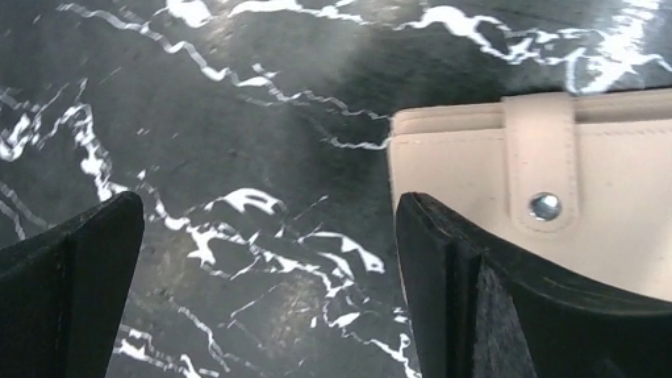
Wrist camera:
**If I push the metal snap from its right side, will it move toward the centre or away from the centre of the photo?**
toward the centre

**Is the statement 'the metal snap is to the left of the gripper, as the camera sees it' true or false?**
false

